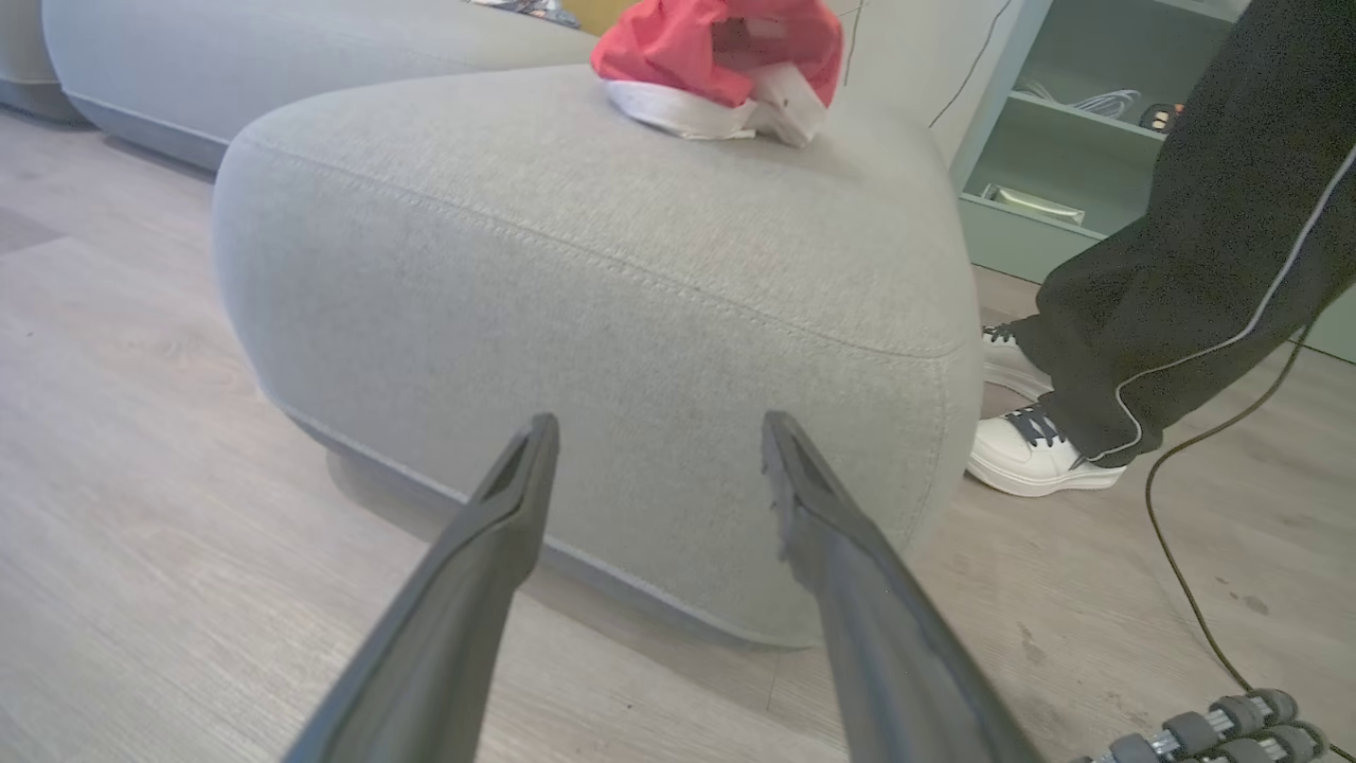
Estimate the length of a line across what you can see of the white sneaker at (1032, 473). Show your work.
True size ≈ 10.7 cm
Edge pixels: (1016, 495), (1062, 433)
Size in the image = √((1062 - 1016)² + (495 - 433)²) = 77 px
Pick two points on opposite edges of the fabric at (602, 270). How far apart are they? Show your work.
True size ≈ 30.9 cm
Edge pixels: (553, 546), (629, 121)
Size in the image = √((629 - 553)² + (546 - 121)²) = 432 px
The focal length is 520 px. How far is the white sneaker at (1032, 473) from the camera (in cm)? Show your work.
Depth = focal length × true size / size in the image = 520 × 10.7 / 77 = 72.3 cm
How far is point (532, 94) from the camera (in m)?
0.405
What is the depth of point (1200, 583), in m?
0.633
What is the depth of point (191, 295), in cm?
72.7
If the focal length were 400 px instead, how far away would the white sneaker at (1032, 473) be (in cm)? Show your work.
Depth = focal length × true size / size in the image = 400 × 10.7 / 77 = 55.6 cm
